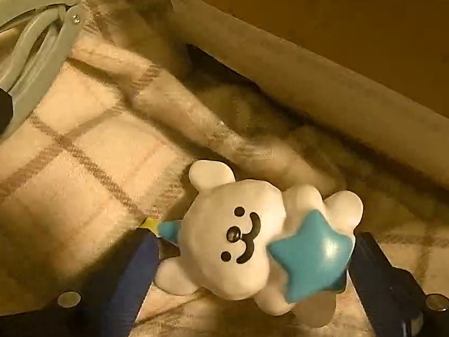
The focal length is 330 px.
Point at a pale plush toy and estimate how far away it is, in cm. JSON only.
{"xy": [249, 239], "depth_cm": 10.4}
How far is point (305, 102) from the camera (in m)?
0.141
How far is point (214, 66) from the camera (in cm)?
16.7
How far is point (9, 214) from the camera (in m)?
0.094
